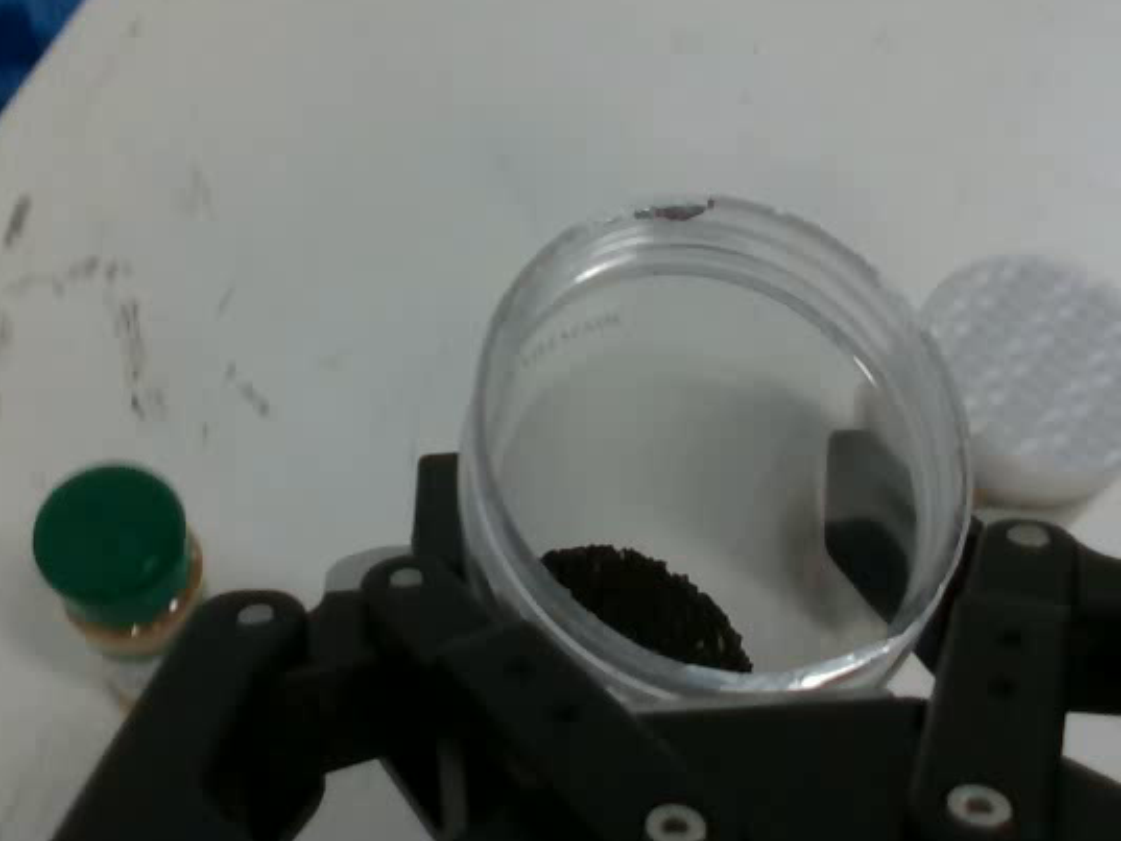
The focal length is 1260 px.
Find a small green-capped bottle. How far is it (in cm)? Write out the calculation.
Position in the image: (111, 556)
Edge pixels: (66, 610), (191, 535)
Apparent size = sqrt((191 - 66)^2 + (610 - 535)^2) = 146 px
Actual size: about 3.4 cm
Distance = focal length * actual size / apparent size = 1260 * 3.4 / 146 = 29.3 cm
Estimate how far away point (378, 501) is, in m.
0.425
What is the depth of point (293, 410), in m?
0.442
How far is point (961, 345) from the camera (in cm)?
32.1
